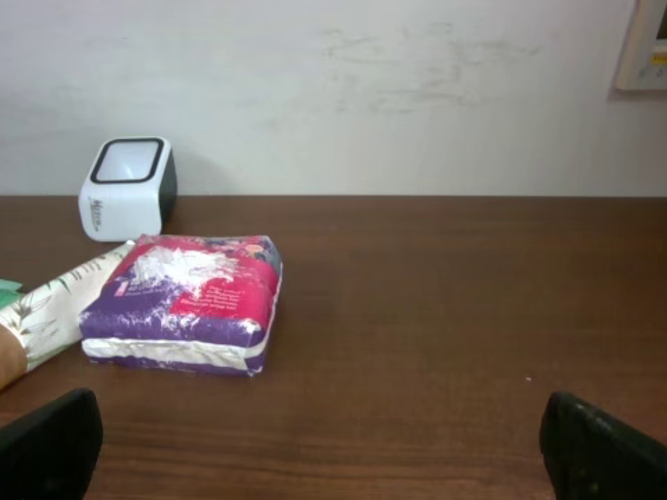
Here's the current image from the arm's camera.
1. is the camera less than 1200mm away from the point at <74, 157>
yes
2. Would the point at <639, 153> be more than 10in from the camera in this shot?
yes
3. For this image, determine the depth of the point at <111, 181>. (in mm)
500mm
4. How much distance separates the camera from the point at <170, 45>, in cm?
53.9cm
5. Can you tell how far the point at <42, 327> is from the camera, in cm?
32.7cm
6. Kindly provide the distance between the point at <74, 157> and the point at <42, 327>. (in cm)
36.9cm
